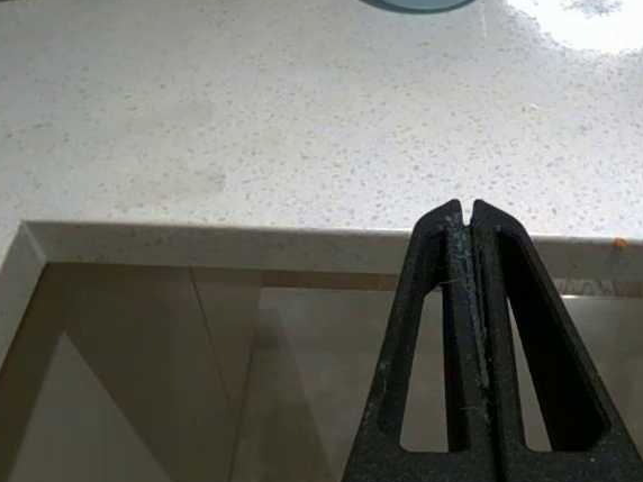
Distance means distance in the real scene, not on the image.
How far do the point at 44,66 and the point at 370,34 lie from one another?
0.230m

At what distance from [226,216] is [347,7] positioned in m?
0.241

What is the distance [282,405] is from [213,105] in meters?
0.916

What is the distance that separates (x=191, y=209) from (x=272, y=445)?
92.2 cm

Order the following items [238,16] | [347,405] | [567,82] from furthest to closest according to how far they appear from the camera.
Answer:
[347,405] > [238,16] > [567,82]

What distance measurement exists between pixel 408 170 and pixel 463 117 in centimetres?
6.6

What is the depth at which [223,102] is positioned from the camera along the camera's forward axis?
50.0 cm

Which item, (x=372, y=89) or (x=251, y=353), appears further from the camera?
(x=251, y=353)

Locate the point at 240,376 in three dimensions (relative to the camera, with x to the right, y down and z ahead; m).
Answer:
(-0.132, 0.225, 1.227)

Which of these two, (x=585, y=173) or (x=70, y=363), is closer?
(x=585, y=173)

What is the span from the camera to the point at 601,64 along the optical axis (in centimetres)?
52.0

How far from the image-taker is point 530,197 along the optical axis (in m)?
0.429

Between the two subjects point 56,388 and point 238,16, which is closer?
point 56,388

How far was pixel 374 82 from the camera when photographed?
0.512 meters

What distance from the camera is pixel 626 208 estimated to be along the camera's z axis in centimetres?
42.0

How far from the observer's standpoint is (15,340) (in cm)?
45.9

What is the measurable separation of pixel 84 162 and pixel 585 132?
0.315m

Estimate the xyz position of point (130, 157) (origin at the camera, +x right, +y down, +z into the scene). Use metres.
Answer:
(-0.115, -0.050, 0.465)

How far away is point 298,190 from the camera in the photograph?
0.440 metres

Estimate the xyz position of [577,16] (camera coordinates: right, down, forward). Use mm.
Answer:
(202, -177, 566)

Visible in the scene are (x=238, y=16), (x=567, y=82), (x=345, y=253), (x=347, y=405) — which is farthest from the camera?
(x=347, y=405)

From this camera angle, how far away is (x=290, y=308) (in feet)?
4.851

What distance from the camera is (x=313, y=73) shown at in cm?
52.0
